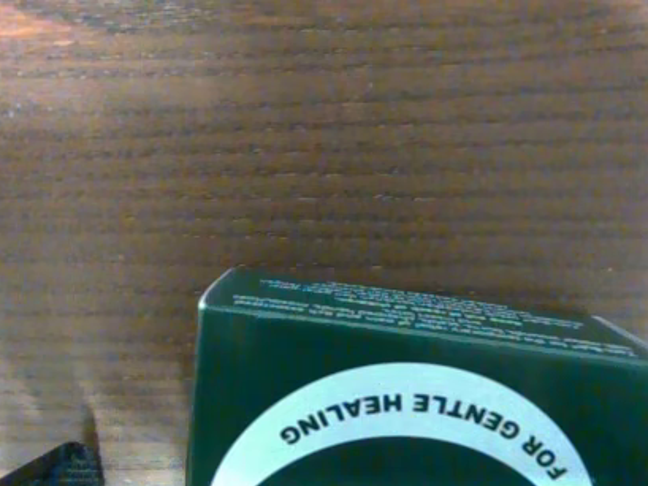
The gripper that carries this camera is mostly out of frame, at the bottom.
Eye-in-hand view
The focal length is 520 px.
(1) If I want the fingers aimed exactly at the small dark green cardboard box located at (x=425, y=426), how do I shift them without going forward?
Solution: Move 0.014 m right and 0.027 m up to align with the small dark green cardboard box.
